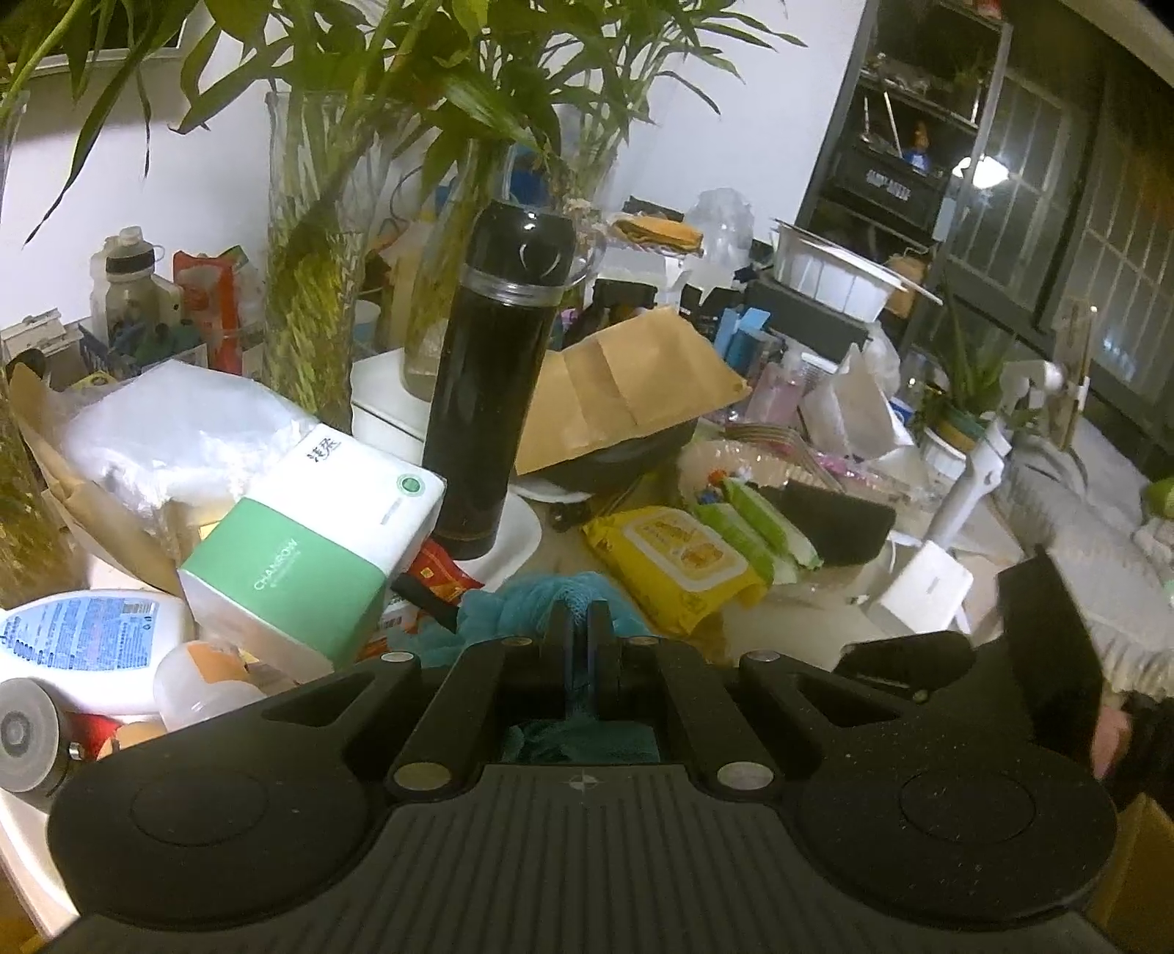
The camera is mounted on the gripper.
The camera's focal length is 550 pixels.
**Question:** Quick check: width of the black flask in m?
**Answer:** 0.061 m

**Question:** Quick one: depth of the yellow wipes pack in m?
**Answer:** 0.388 m

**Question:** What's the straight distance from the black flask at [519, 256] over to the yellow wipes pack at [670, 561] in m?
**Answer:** 0.232 m

